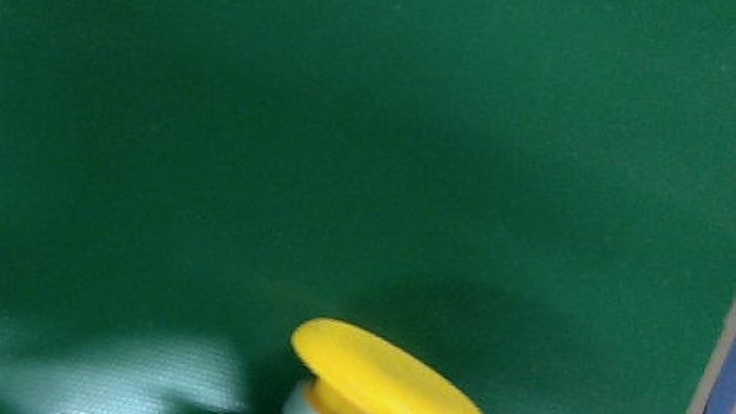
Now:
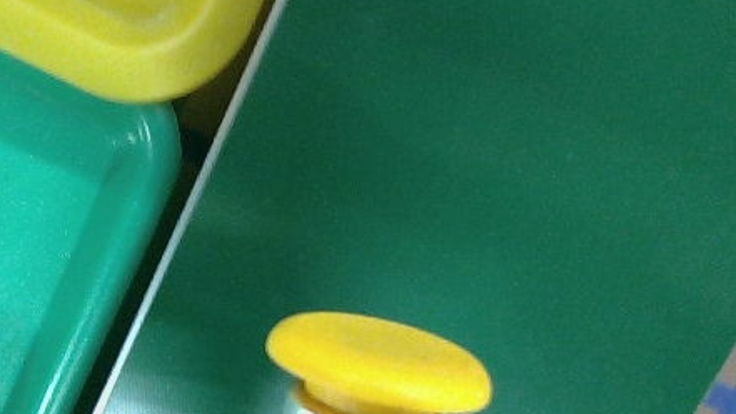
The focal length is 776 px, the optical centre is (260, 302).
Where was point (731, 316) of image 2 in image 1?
out of view
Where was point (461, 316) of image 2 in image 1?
[461, 18]
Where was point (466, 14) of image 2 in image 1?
out of view
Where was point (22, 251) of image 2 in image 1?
out of view
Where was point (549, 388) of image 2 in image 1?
[600, 119]
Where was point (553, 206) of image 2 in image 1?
out of view
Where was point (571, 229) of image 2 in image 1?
out of view
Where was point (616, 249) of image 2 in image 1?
out of view
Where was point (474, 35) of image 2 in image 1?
out of view
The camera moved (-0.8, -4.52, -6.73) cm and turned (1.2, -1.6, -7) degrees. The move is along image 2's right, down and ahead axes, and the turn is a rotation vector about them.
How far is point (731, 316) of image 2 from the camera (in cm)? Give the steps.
Match in image 1: out of view, so can't triangulate
Depth by eye ≈ 20.7 cm
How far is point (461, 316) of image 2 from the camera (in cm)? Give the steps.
Match in image 1: (461, 18)
Lens distortion: small
With the camera's turn undone = (461, 18) rotated by (-1.2, 1.6, 7) degrees = (515, 62)
Shift in y = 62 − 316 = -254 px
Pixels from centre = 62 − 302 = -240 px
Depth = (focal length × move down − pixels from centre × move ahead) / shift = (776 × (-4.52) − (-240) × (-6.73)) / (-254) = (-3507.52 − 1615.2) / (-254) = -5122.72 / (-254) = 20.2 cm
